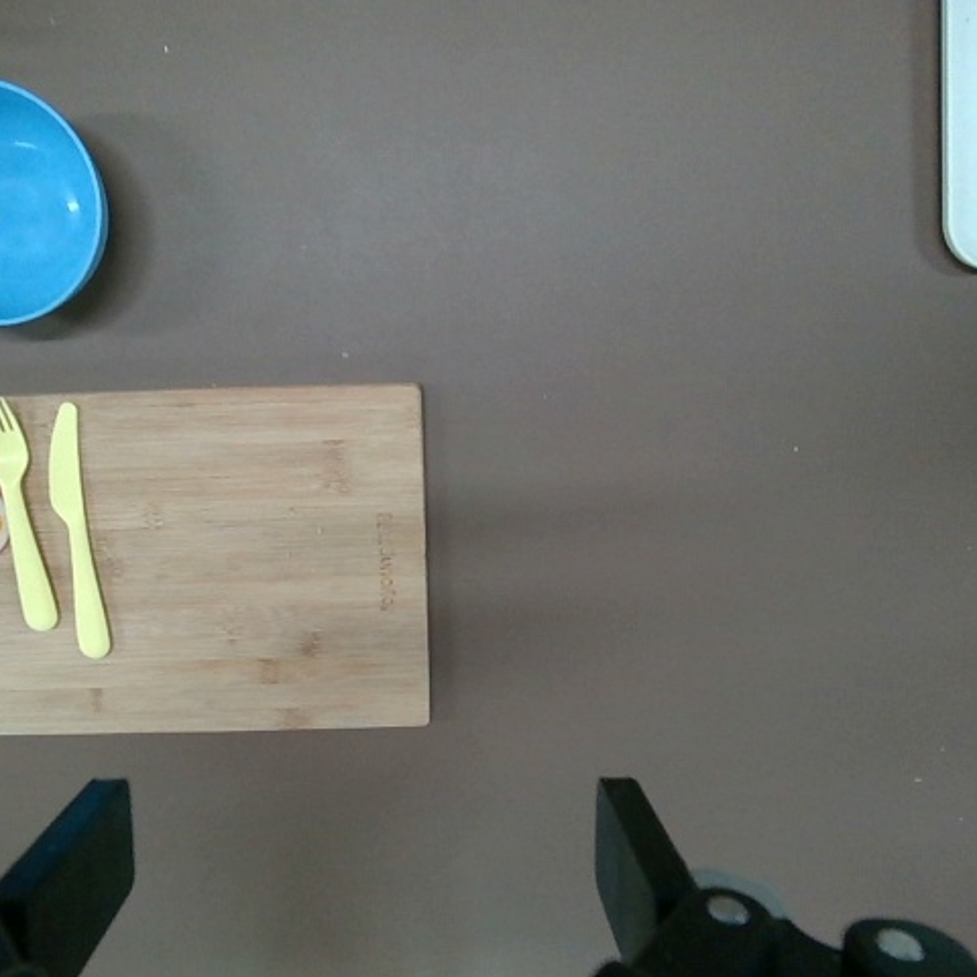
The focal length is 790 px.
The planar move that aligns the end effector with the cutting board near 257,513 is 9.6 cm left and 1.9 cm up.
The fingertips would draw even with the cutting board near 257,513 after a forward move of 36.6 cm.
